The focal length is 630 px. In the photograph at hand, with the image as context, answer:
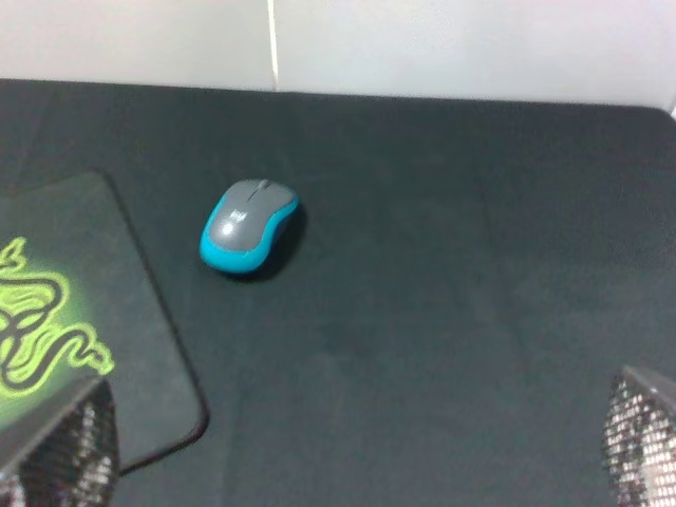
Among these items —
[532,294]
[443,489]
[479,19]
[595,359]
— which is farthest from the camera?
[479,19]

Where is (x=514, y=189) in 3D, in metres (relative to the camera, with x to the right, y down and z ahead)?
(0.160, -0.060, 0.569)

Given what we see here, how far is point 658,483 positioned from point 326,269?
1.341 feet

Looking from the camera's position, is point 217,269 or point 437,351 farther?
point 217,269

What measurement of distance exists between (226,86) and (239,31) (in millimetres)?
65

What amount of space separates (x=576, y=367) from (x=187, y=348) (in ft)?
0.916

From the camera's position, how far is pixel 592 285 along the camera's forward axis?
0.502m

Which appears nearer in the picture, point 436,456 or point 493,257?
point 436,456

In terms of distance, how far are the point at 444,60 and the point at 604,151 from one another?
6.87 inches

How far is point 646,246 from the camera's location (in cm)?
52.7

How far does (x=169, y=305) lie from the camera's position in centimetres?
48.8

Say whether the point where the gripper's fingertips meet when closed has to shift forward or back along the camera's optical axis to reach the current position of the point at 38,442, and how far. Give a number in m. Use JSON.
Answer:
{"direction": "back", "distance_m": 0.021}

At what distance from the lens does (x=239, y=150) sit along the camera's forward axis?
600mm

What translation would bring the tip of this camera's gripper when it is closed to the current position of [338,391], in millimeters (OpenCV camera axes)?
(-3, 63, 324)

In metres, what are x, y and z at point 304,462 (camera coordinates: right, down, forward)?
(-0.020, 0.132, 0.412)

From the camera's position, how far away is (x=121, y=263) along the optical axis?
51.1cm

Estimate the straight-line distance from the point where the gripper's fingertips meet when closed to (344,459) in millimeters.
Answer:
310

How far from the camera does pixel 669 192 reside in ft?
1.860

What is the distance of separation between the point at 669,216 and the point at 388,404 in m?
0.305

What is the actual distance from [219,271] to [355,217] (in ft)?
0.412

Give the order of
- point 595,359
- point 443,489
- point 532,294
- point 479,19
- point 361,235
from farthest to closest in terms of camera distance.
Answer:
1. point 479,19
2. point 361,235
3. point 532,294
4. point 595,359
5. point 443,489

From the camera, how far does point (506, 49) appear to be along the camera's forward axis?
2.004 feet

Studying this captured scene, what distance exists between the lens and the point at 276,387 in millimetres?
445

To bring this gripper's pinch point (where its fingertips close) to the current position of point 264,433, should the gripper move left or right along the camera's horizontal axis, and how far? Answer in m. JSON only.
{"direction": "left", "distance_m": 0.052}

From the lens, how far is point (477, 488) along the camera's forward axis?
1.319ft

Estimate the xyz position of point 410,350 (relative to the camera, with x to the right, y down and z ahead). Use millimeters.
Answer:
(54, 68, 464)

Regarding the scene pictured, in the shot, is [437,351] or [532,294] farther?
[532,294]
